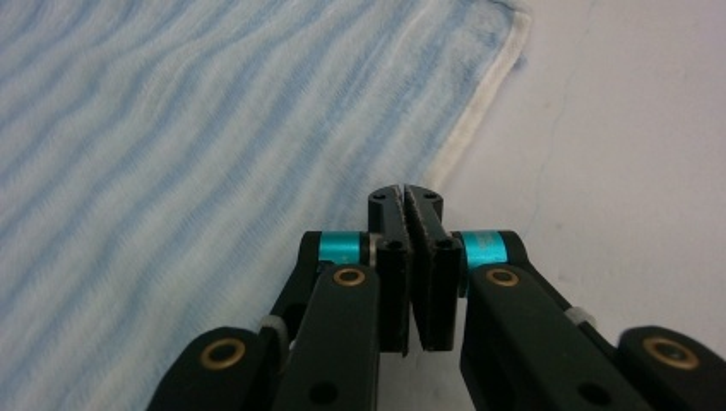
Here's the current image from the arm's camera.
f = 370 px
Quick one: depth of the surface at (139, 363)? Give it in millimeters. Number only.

103

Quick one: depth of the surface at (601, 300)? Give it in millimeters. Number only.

103

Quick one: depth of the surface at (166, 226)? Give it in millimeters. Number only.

120

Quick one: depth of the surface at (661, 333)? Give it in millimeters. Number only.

55

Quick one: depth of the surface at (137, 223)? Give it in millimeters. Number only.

121

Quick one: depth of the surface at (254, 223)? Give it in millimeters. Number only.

119

